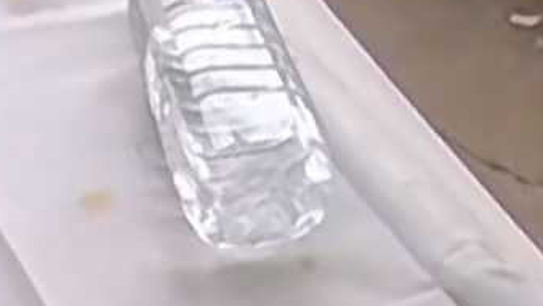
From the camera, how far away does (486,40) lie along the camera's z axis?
1.854m

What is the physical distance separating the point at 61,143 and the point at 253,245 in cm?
10.2

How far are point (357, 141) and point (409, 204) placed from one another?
51 millimetres

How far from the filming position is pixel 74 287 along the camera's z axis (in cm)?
47.5

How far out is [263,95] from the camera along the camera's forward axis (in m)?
0.525

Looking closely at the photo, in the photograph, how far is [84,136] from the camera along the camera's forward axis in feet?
1.833

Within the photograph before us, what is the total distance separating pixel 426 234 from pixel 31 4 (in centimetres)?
24.3

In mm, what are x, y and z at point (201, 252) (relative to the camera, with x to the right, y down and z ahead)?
(-29, 41, 514)

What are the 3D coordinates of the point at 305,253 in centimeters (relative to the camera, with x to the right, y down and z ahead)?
(1.4, 4.2, 52.8)

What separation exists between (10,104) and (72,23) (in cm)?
7.5

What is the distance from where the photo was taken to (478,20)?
1.879 metres

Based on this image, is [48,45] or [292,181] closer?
[292,181]

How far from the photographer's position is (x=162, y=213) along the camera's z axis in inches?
20.71

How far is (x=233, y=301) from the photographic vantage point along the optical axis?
50.1 cm

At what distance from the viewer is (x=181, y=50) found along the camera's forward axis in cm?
55.8

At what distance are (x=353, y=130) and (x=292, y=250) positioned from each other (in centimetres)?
9.2

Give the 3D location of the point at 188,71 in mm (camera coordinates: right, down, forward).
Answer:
(-36, -35, 546)

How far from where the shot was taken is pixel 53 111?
1.858 ft
